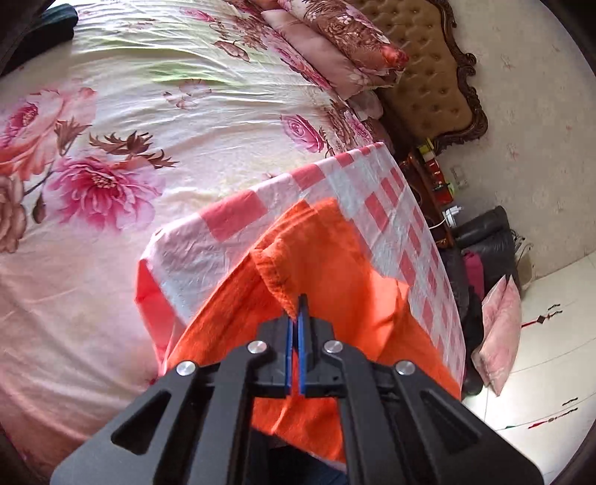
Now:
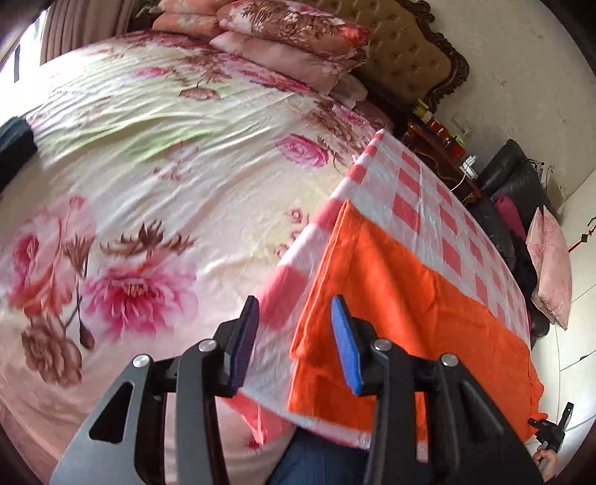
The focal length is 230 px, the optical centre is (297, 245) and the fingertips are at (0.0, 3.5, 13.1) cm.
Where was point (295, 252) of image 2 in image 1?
[263, 185]
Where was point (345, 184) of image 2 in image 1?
[329, 160]
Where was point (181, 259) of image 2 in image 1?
[155, 173]
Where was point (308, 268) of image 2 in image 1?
[270, 201]
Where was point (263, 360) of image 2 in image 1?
[195, 260]
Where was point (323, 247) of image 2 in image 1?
[290, 194]
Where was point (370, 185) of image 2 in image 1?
[351, 173]
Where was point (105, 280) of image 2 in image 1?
[79, 165]
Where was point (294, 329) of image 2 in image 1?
[236, 245]
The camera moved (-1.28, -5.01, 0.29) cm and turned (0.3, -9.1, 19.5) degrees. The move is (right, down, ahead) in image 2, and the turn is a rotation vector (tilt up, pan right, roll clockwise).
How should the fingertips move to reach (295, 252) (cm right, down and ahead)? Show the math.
In image 1: (263, 185)
Lens distortion: small
Without the rotation = (263, 185) rotated by (-0.3, 9.1, -19.5) degrees = (282, 196)
Parallax in y = 196 − 252 = -56 px
Pixels from centre = 196 − 245 = -49 px
Depth = (focal length × move down − pixels from centre × move ahead) ÷ parallax = (230 × (-5.01) − (-49) × 0.29) ÷ (-56) = (-1152.3 − (-14.21)) ÷ (-56) = -1138.09 ÷ (-56) = 20.3 cm
Right of the camera = (x − centre x) × depth ÷ focal length = (295 − 297) × 20.3 ÷ 230 = -0.2 cm
Down from the camera = (y − centre y) × depth ÷ focal length = (252 − 245) × 20.3 ÷ 230 = 0.6 cm
Offset = (right, down, depth) − fingertips = (-0.2, 0.6, 20.3) − (0.0, 3.5, 13.1) = (-0.2, -2.9, 7.2) cm
If I closed now, would that point be between the fingertips? no
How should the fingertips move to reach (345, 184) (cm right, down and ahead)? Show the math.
In image 1: (329, 160)
Lens distortion: too large to triangulate
Estimated depth ≈ 28.3 cm
Right of the camera ≈ 6.1 cm
Down from the camera ≈ -7.7 cm
Offset = (right, down, depth) − fingertips = (6.1, -7.7, 28.3) − (0.0, 3.5, 13.1) = (6.1, -11.2, 15.2) cm
If I closed now, would that point be between the fingertips? no
